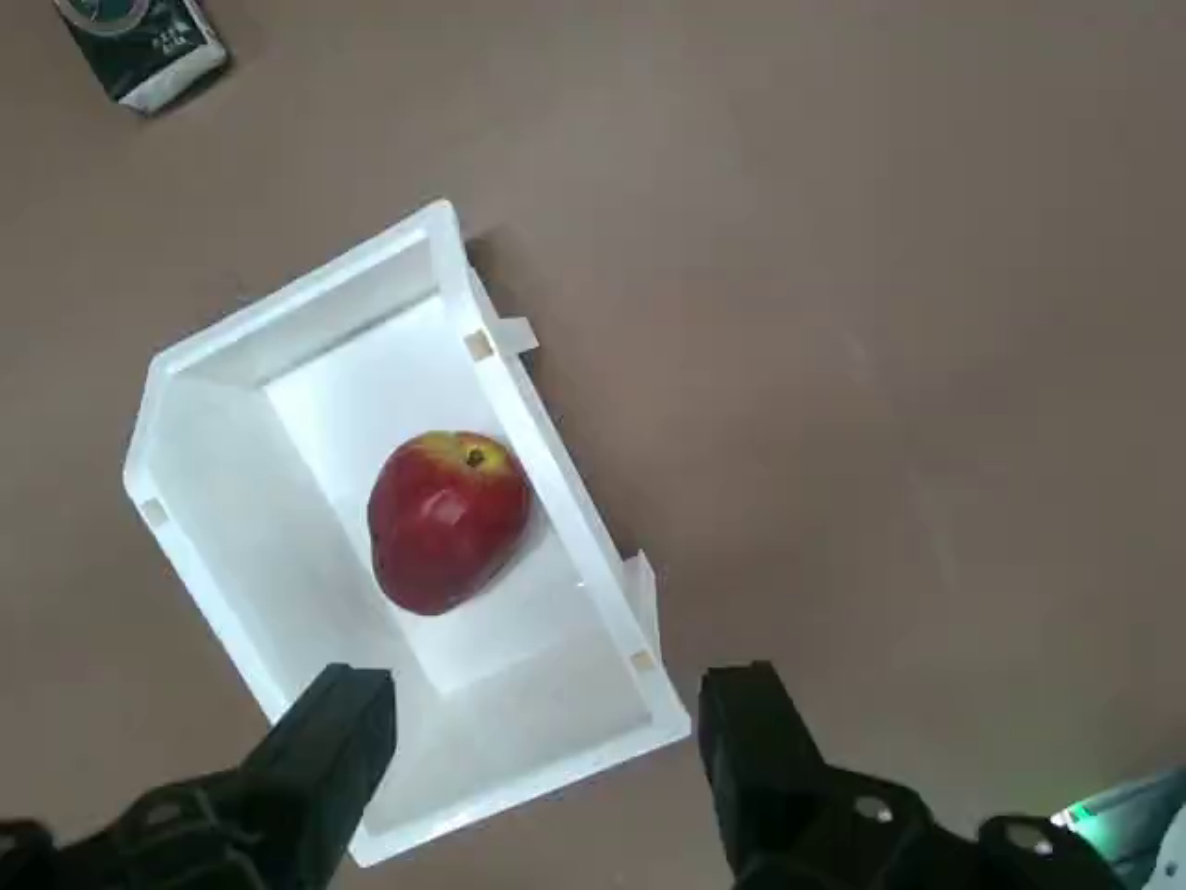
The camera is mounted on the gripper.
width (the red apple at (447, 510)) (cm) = 6.8
